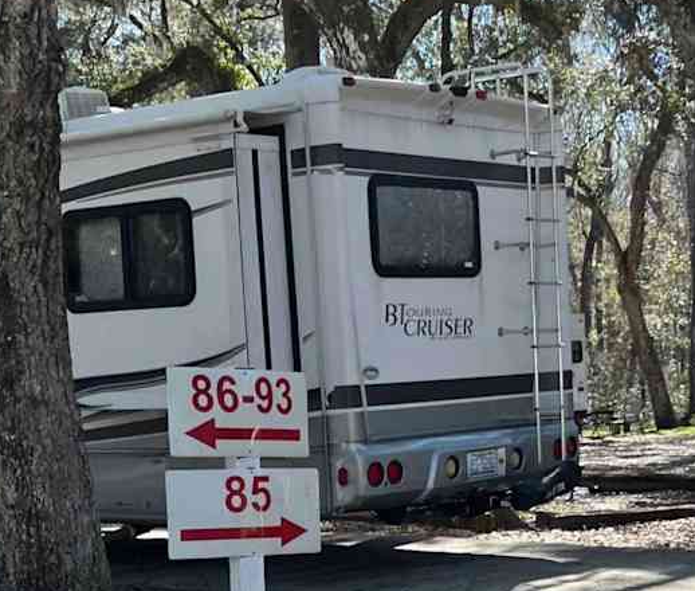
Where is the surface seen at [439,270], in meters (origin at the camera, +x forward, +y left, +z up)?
(9.99, -0.56, 0.15)

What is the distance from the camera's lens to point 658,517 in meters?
12.1

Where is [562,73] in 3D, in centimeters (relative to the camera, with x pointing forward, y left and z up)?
(2616, -343, 354)

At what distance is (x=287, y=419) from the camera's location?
20.2ft

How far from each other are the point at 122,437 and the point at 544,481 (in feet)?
8.65

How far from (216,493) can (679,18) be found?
6.61 metres

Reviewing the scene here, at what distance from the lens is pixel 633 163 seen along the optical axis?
38.2 meters

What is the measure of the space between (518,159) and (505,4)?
225 inches

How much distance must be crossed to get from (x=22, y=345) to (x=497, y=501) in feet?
14.3

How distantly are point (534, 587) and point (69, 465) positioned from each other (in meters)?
2.99

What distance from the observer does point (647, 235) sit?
58224 mm

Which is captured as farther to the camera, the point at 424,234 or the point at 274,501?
the point at 424,234

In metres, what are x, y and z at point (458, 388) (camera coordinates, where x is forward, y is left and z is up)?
(10.04, -0.67, -0.56)

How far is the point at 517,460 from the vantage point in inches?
407

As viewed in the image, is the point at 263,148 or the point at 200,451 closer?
the point at 200,451

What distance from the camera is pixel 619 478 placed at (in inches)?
576

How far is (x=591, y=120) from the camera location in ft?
104

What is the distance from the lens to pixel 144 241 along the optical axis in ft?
32.6

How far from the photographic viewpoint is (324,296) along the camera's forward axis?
9411 mm

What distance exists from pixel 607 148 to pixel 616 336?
19273 mm

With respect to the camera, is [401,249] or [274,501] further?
[401,249]
